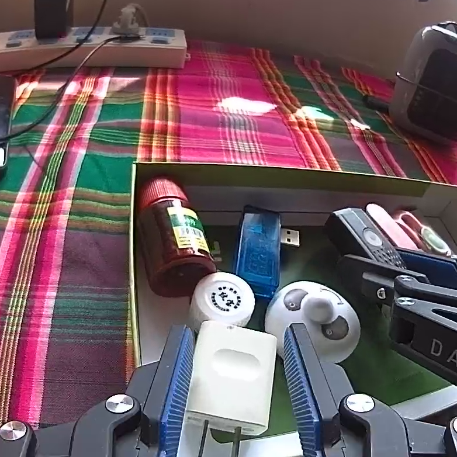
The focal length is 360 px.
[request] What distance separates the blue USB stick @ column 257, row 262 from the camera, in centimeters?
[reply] The camera is 17.4 cm from the blue USB stick @ column 257, row 262.
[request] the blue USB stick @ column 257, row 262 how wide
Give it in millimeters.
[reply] 22 mm wide.
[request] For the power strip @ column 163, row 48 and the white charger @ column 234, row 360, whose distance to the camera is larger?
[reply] The power strip lies farther out.
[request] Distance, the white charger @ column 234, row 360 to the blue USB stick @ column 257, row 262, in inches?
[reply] The distance is about 2.2 in.
